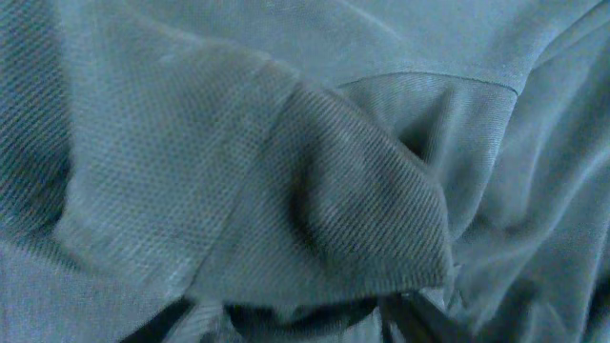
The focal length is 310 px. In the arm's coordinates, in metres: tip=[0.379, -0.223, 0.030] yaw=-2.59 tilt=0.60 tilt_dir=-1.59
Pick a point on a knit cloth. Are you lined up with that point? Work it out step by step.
Knit cloth: at (315, 191)
Going straight down, the gripper lands at: (302, 281)
Gap right in the image ≈ -0.001 m
Gap up in the image ≈ 0.029 m
Image right, in the arm's axes = (cos(yaw), sin(yaw)) = (cos(-2.59), sin(-2.59)) = (-0.852, -0.524)
Image up, in the arm's axes = (-sin(yaw), cos(yaw)) = (0.524, -0.852)
Move = gap right × image right + gap up × image up = -0.001 × (-0.852, -0.524) + 0.029 × (0.524, -0.852) = (0.016, -0.024) m
Goal = tip + move = (0.379, -0.223) + (0.016, -0.024) = (0.395, -0.247) m
Length of the move = √(0.016² + (-0.024)²) = 0.029 m
Lined up (within 0.02 m)? 0.029 ≥ 0.02, so no
